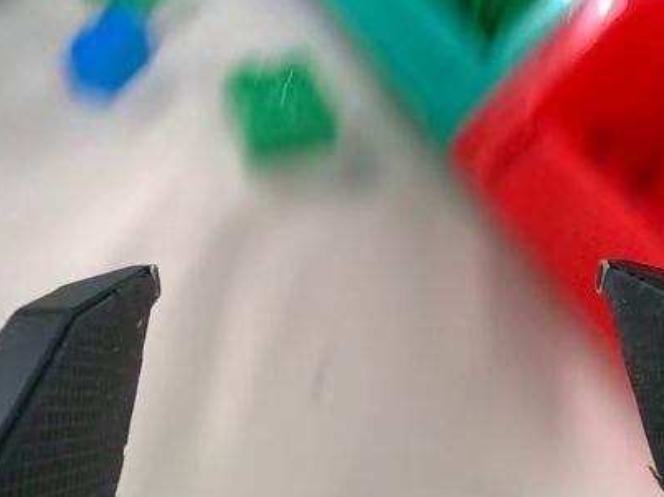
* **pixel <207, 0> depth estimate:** 29 cm
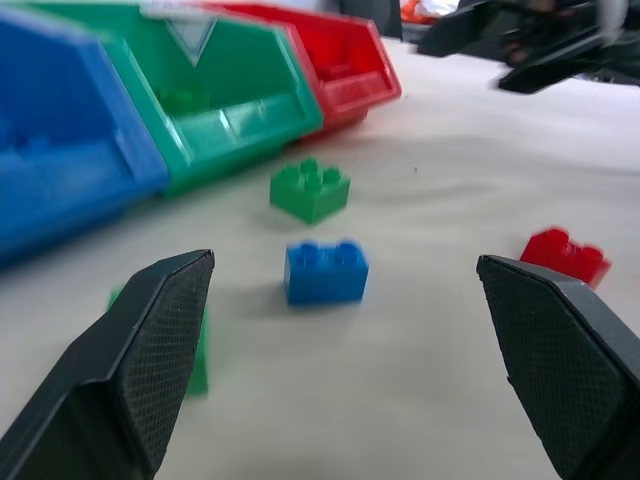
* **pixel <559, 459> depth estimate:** 7 cm
